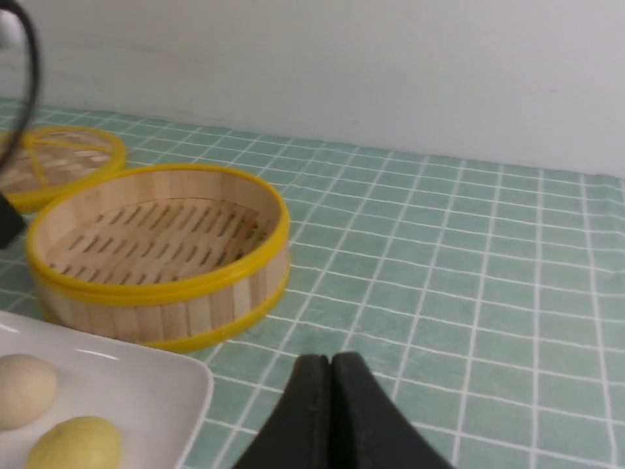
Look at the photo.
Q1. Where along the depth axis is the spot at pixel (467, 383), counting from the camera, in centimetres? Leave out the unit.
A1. 44.8

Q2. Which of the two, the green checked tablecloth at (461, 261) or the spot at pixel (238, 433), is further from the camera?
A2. green checked tablecloth at (461, 261)

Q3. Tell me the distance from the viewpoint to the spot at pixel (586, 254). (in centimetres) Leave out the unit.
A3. 60.2

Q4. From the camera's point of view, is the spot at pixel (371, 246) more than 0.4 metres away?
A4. yes

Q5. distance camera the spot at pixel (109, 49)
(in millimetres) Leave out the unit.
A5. 898

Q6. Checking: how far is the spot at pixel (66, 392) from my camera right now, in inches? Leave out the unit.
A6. 16.5

